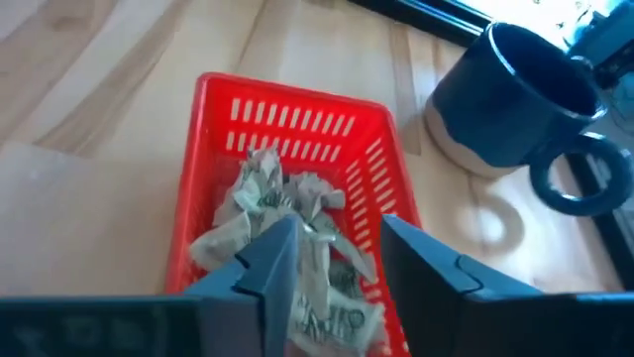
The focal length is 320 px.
<question>Where along the depth axis is the surface at [490, 122], counting from the camera? I need it in cm.</question>
<answer>Somewhere near 23.9 centimeters.</answer>
<question>Depth check: which is nearer the camera, the dark blue mug near [515, 90] or the surface at [446, 330]?</question>
<answer>The nearer one is the surface at [446, 330].</answer>
<question>What's the camera depth reading for the red latticed basket near [288, 110]? I need it in cm.</question>
<answer>Roughly 19.0 centimeters from the viewpoint.</answer>
<question>does the surface at [540, 54] sit closer to the lens than the surface at [32, 35] does
Reply YES or NO.</question>
<answer>NO</answer>
<question>What's the camera depth reading for the surface at [458, 332]? I need it in cm.</question>
<answer>Roughly 6.2 centimeters.</answer>
<question>Of the surface at [558, 31] and the surface at [53, 113], which lies nearer to the camera?</question>
<answer>That would be the surface at [53, 113].</answer>
<question>Say how far the surface at [540, 54] is from the red latticed basket near [288, 110]. I need it in cm.</question>
<answer>It comes to 23.3 centimeters.</answer>
